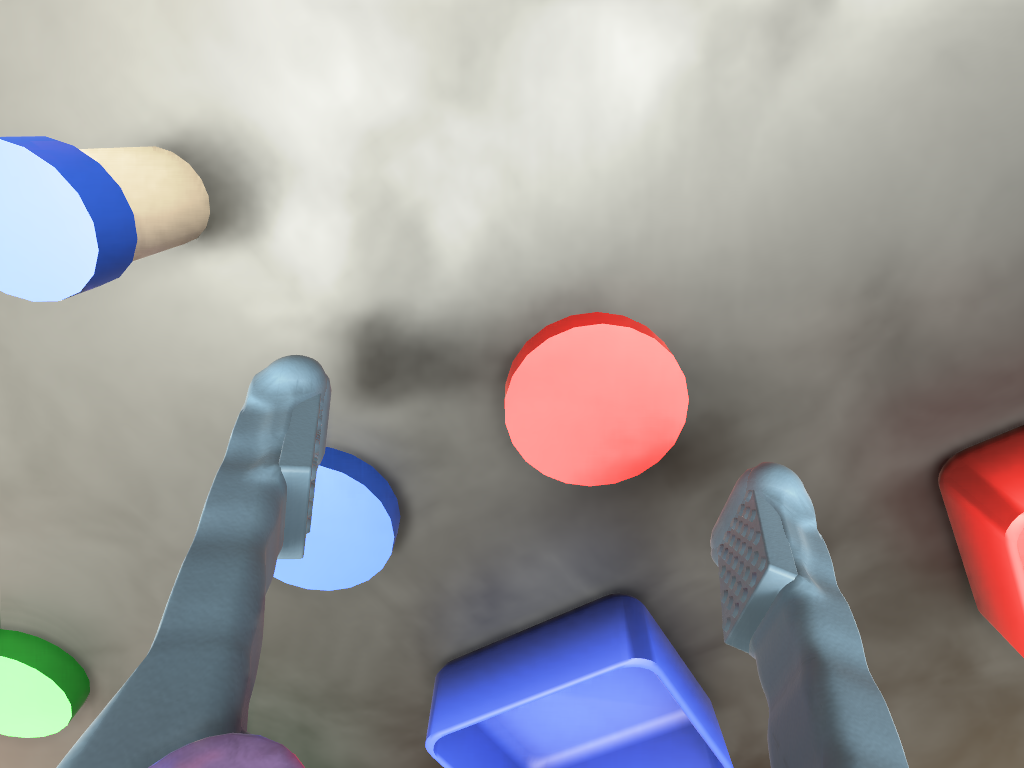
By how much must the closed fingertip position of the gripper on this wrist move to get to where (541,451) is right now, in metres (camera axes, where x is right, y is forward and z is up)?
(0.004, 0.021, -0.001)

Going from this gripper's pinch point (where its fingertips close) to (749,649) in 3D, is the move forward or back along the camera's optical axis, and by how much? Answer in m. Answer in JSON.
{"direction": "back", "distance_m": 0.029}

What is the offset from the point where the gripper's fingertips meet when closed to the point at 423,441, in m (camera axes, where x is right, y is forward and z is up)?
(-0.033, 0.032, 0.000)

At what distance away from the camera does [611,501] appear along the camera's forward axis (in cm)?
17.5

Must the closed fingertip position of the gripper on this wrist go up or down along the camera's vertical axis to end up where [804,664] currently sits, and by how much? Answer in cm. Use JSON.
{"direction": "down", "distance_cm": 2.6}

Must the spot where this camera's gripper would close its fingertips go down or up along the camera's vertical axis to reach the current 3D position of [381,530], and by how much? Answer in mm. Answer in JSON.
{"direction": "down", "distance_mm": 28}

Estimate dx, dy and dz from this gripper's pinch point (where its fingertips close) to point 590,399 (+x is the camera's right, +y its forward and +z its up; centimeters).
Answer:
(1.7, 1.3, 1.4)

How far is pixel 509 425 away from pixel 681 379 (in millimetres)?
50

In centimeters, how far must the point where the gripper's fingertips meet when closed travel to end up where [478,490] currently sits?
4.6

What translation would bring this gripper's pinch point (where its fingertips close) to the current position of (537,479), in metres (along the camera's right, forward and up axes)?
(0.003, 0.037, -0.013)

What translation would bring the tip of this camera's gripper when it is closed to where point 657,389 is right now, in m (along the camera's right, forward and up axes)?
(0.035, 0.012, 0.017)

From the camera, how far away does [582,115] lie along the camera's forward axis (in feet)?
0.414

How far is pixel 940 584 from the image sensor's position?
0.624 ft

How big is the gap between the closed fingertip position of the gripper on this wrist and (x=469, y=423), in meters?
0.034

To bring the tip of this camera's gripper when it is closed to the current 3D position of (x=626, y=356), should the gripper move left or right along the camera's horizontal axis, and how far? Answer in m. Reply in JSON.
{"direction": "right", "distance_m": 0.026}

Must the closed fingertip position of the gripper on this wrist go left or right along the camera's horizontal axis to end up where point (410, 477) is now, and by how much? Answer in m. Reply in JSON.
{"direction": "left", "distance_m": 0.038}

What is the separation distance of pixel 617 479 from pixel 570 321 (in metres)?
0.051

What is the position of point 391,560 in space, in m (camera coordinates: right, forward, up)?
(-0.043, 0.187, -0.063)

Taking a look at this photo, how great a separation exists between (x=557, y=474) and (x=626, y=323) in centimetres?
5.0

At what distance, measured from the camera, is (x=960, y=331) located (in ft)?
0.488
